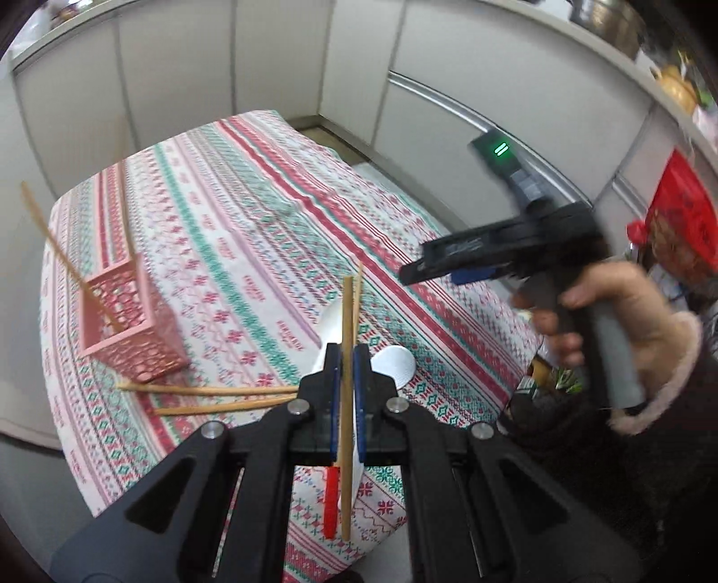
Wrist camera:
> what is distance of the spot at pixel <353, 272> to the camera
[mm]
The spot at pixel <353, 272> sits about 334 millimetres away.
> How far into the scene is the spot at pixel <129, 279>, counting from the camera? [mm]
I'd say 189 millimetres.
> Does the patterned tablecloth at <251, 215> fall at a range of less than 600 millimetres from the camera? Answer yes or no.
Yes.
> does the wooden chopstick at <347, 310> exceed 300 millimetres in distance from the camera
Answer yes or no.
No.
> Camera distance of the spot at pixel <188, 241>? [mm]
The spot at pixel <188, 241> sits about 326 millimetres away.
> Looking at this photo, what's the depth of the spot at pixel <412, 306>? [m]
Somewhere near 0.32 metres.
